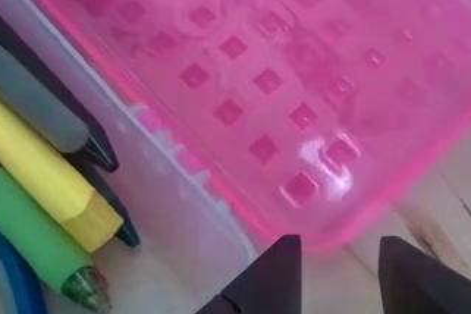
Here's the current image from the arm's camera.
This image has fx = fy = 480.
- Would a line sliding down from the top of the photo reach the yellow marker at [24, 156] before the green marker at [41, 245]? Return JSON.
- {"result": "yes"}
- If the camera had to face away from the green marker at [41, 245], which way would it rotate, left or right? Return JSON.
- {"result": "right"}
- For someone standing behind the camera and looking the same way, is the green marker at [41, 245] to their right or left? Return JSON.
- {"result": "left"}
